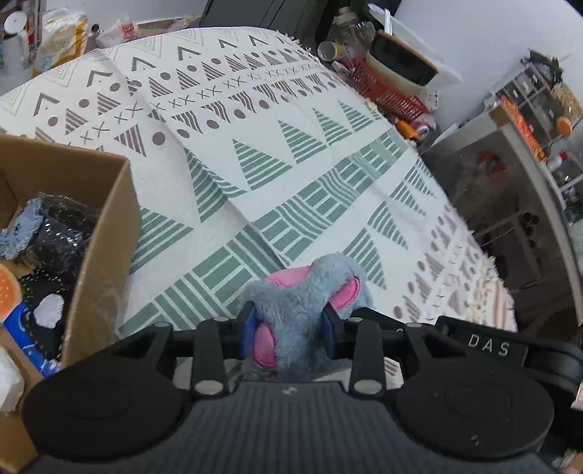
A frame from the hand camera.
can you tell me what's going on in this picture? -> a black gripper is at a soft grey and pink item on a patterned tablecloth, with an open box of stuff on the left and more clutter in the background.
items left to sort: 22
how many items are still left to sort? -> there are 22 items left to sort.
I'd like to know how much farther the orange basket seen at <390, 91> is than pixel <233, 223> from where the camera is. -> around 21.8 cm
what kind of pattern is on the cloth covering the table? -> striped triangles and leaf-like shapes
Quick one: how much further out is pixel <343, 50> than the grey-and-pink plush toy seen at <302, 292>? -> around 45.5 cm
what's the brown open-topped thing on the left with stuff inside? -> a cardboard box
